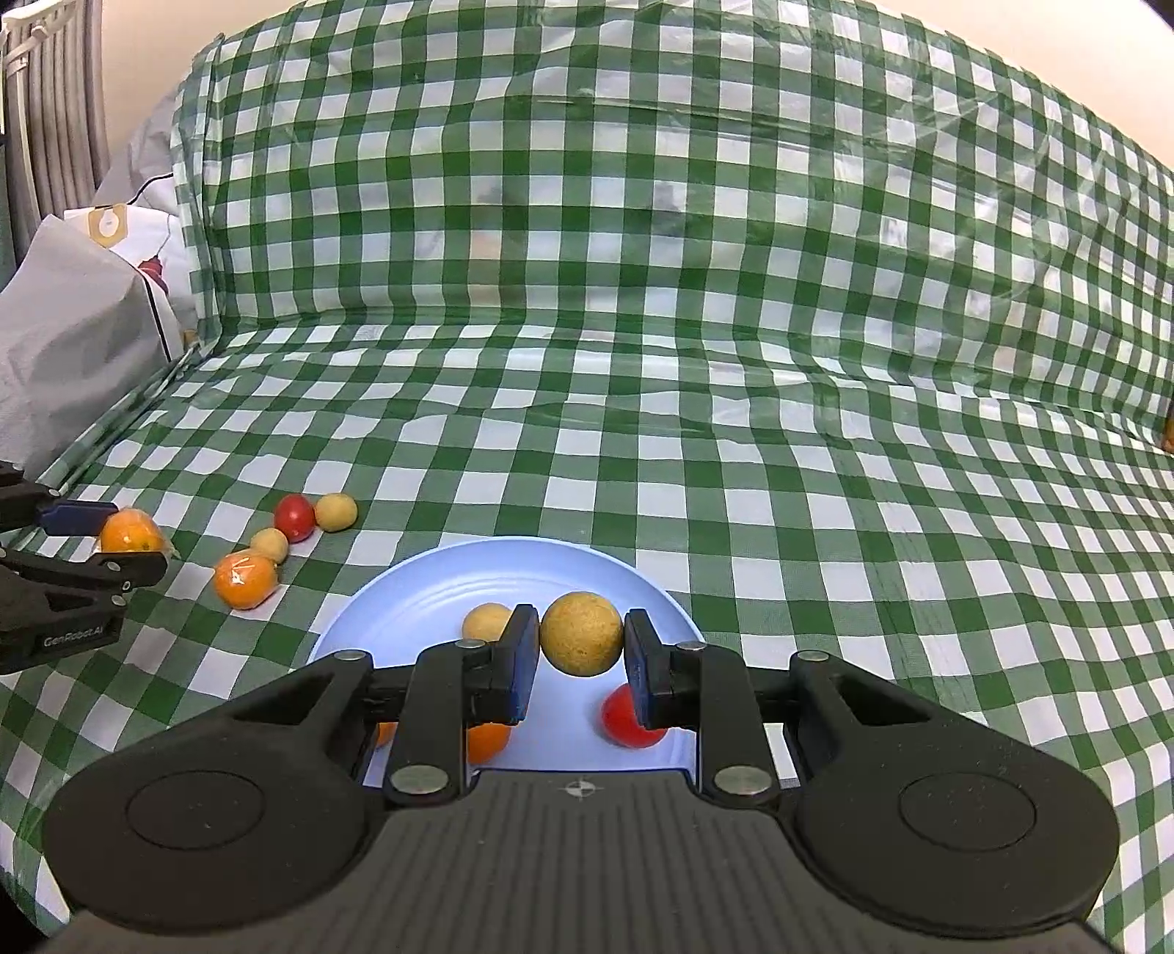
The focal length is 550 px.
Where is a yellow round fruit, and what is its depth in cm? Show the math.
Location: (580, 634)
Edges: (581, 592), (581, 676)
Size in pixels = 676 - 592 = 84 px
Actual size ≈ 2.3 cm
Depth = focal length · actual size / size in pixels = 550 · 2.3 / 84 = 15.1 cm
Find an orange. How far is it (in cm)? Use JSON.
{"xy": [242, 577], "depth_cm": 28.3}
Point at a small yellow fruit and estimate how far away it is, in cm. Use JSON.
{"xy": [336, 511], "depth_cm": 34.9}
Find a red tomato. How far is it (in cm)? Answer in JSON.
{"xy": [617, 713], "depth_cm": 24.1}
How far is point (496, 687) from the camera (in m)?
0.09
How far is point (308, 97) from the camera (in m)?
0.45
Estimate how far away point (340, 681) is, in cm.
8.0
